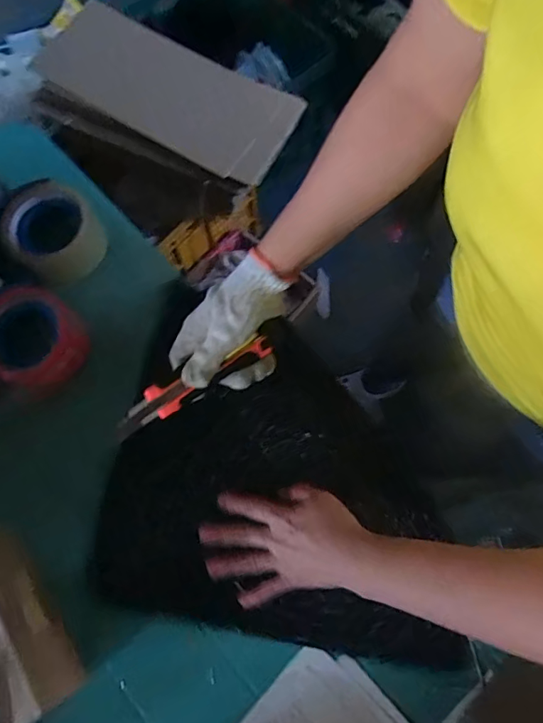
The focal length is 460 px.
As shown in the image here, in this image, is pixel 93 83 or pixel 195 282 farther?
pixel 195 282

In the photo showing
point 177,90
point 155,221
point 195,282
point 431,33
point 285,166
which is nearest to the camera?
point 431,33

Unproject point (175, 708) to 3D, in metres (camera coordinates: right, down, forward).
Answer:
(-0.086, 0.309, 0.402)

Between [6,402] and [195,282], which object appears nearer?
[6,402]

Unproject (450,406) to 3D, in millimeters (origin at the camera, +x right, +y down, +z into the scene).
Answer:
(283, 71, 722)

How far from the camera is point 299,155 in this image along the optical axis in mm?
1267

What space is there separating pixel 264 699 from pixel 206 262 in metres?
0.931

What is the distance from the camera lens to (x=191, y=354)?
423 millimetres

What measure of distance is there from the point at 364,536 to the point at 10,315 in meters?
0.403

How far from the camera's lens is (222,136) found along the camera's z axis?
0.894 m

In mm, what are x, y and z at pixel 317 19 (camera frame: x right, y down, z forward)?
(133, -979, 1365)

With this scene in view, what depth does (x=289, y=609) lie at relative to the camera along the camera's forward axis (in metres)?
0.421

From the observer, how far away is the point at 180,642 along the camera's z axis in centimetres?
41.5

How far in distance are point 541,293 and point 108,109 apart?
94.6 centimetres

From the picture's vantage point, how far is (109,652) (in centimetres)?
39.3

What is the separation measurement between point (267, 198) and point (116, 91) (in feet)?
1.485

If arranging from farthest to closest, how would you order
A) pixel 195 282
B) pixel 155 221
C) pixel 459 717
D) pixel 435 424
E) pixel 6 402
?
pixel 195 282 > pixel 155 221 > pixel 435 424 > pixel 6 402 > pixel 459 717

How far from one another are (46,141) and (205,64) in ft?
1.611

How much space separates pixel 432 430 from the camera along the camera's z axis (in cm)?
72.9

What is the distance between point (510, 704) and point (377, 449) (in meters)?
0.414

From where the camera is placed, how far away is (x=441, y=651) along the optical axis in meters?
0.397

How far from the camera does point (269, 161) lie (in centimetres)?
89.8
